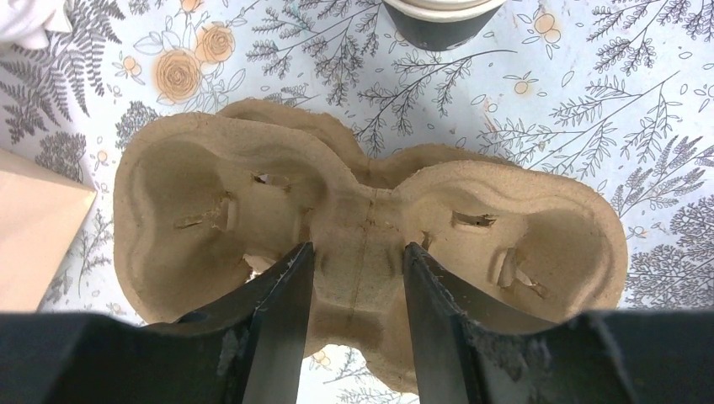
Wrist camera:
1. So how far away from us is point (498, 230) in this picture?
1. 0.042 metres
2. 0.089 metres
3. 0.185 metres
3. 0.185 metres
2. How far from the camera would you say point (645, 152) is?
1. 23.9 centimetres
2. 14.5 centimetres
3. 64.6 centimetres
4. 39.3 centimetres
1. 23.9 centimetres
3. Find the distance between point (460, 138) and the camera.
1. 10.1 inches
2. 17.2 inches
1. 10.1 inches
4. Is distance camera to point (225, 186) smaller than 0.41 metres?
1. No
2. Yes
2. Yes
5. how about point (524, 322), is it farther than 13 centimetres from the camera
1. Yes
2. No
2. No
